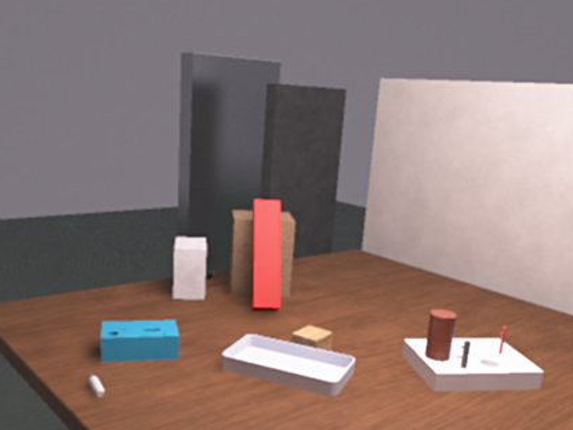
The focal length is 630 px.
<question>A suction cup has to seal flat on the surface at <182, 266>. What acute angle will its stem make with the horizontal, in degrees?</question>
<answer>0</answer>
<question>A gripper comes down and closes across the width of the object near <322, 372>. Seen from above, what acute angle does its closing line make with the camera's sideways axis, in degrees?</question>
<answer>69</answer>
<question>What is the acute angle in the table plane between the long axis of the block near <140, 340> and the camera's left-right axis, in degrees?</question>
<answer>15</answer>
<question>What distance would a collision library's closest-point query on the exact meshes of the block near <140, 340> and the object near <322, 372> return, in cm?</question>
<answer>7</answer>
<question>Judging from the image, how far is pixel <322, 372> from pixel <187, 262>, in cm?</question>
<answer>38</answer>
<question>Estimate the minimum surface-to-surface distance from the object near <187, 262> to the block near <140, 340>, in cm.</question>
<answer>21</answer>
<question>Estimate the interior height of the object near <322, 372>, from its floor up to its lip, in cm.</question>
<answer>2</answer>
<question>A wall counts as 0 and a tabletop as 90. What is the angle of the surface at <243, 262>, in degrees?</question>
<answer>0</answer>
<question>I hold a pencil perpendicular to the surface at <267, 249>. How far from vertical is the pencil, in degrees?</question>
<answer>60</answer>
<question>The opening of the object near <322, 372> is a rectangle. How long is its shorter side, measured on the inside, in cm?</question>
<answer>9</answer>
